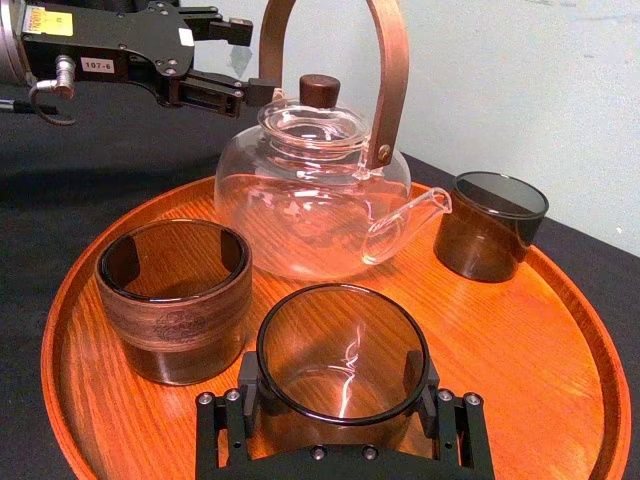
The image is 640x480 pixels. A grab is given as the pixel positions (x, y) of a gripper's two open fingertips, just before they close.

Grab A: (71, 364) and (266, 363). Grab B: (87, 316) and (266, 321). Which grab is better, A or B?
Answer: B

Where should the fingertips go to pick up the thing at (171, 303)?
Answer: [[87, 318], [267, 285]]

